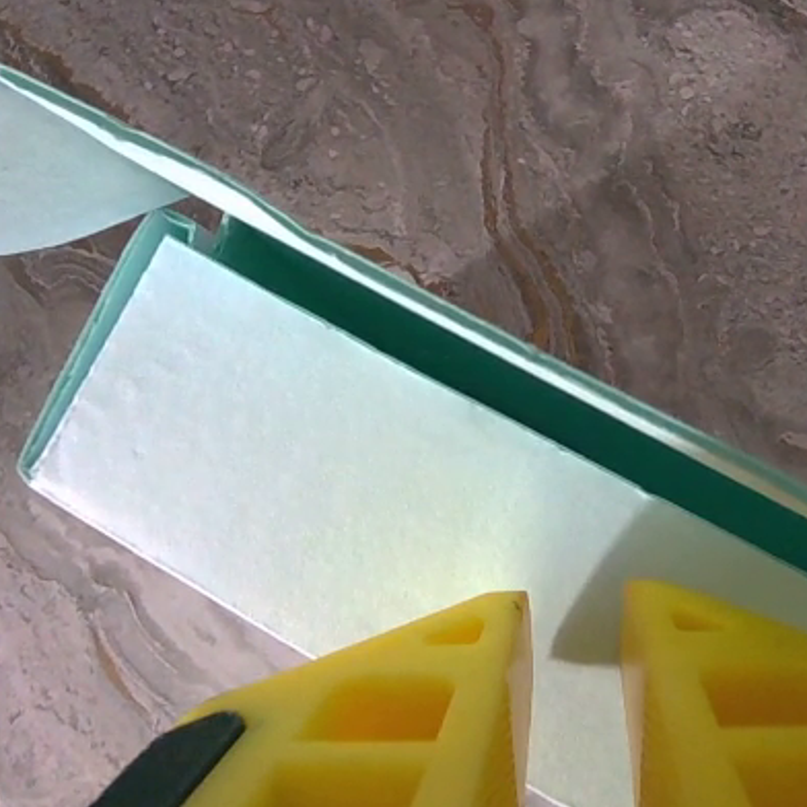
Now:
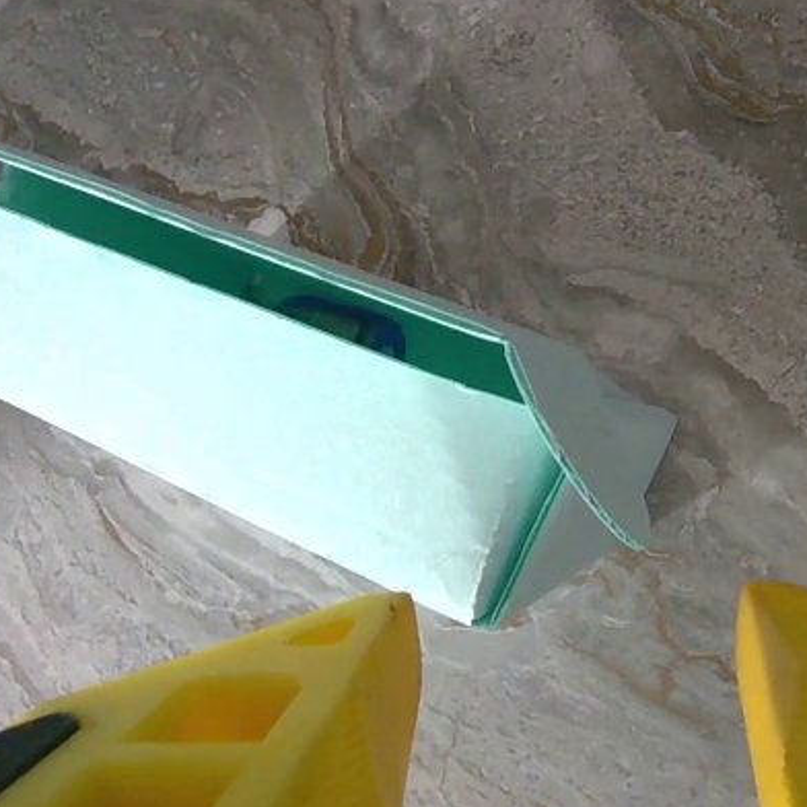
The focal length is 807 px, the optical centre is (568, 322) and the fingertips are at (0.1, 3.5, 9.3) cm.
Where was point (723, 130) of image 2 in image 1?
out of view
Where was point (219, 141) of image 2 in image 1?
[331, 165]
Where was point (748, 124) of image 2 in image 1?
out of view
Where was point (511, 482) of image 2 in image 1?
out of view
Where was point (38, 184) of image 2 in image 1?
[263, 244]
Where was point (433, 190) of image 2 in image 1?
[619, 291]
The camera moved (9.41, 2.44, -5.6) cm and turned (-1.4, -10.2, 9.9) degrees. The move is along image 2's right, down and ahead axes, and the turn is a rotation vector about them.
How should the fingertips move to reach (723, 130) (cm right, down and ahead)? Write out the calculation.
In image 1: out of view, so can't triangulate
Estimated depth ≈ 24.6 cm
Right of the camera = (x − centre x) × depth ÷ focal length = (723 − 568) × 24.6 ÷ 807 = 4.7 cm
Down from the camera = (y − centre y) × depth ÷ focal length = (130 − 322) × 24.6 ÷ 807 = -5.9 cm
From the fingertips = (right, down, depth) − fingertips = (4.7, -5.9, 24.6) − (0.1, 3.5, 9.3) = (4.6, -9.4, 15.3) cm
Between the fingers? no
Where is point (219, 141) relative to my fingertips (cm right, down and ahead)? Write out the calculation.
In image 1: (331, 165)
Lens distortion: small
Without the rotation = (331, 165) rotated by (1.4, 10.2, -9.9) degrees = (455, 180)
Parallax in x = 455 − 219 = 236 px
Pixels from centre = 455 − 568 = -113 px
Depth = (focal length × move right − pixels from centre × move ahead) ÷ parallax = (807 × 9.41 − (-113) × (-5.6)) ÷ 236 = (7593.87 − 632.8) ÷ 236 = 6961.07 ÷ 236 = 29.5 cm
Right of the camera ≈ -12.9 cm
Down from the camera ≈ -6.7 cm
From the fingertips = (right, down, depth) − fingertips = (-12.9, -6.7, 29.5) − (0.1, 3.5, 9.3) = (-13.0, -10.2, 20.2) cm
Between the fingers? no
